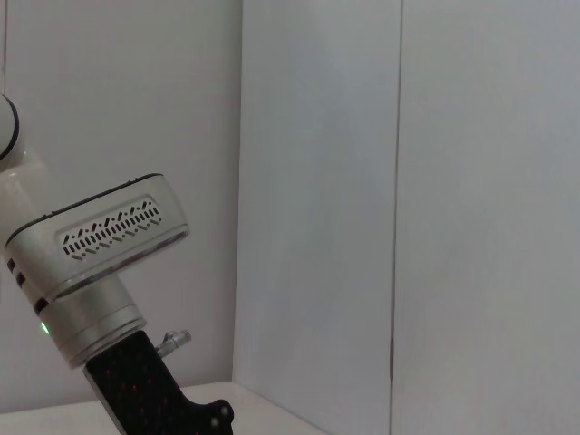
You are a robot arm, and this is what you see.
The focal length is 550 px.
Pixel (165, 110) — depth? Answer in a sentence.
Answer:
From the viewpoint of this photo, pixel (165, 110) is 93.6 centimeters away.
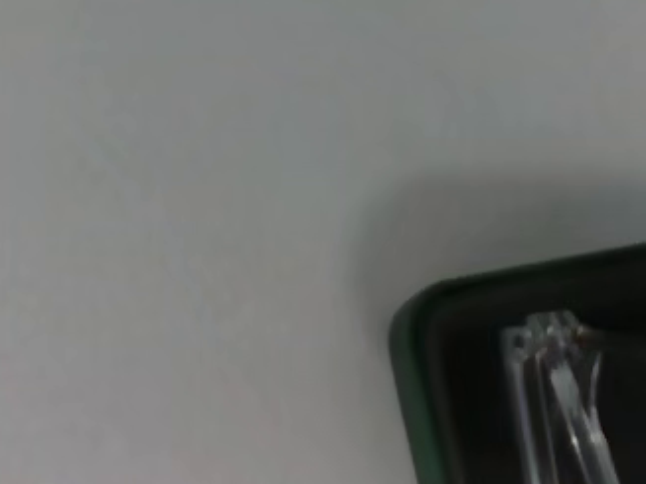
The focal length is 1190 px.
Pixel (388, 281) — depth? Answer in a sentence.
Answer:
From the viewpoint of this photo, pixel (388, 281) is 21.7 centimeters away.
